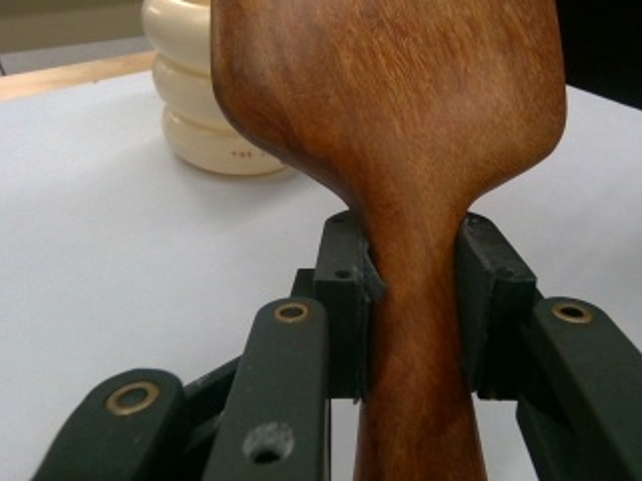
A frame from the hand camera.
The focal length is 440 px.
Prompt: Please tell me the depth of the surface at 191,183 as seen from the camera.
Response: 28.4 centimetres

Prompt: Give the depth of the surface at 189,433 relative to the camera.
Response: 6.4 centimetres

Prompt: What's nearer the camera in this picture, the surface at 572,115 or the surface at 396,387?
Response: the surface at 396,387

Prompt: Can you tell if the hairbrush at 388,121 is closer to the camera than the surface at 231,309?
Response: yes

